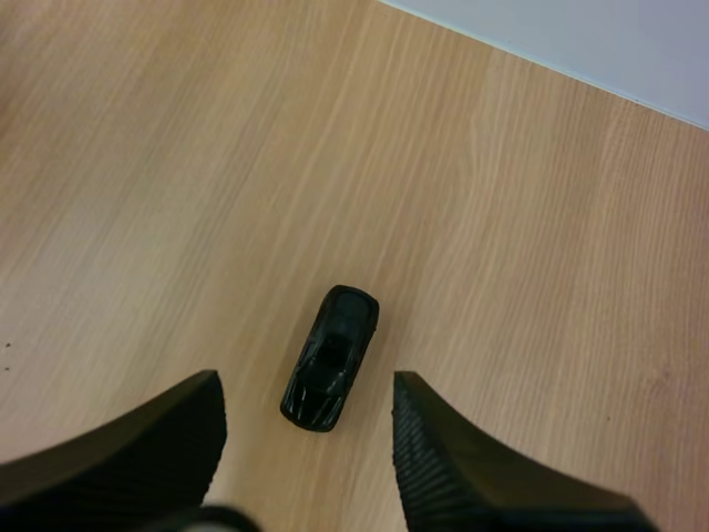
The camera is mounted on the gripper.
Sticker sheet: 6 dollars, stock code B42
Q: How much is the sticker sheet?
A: 6 dollars
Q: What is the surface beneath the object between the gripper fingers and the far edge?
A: a wood-grain surface
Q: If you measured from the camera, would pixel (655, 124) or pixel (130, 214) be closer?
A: Pixel (130, 214).
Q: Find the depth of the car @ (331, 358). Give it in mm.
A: 192 millimetres.
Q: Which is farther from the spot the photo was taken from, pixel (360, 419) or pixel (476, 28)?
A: Pixel (476, 28).
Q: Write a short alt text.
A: A small black toy car lies on a wood-grain surface in front of two dark gripper fingers.
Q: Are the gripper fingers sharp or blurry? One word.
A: Blurry
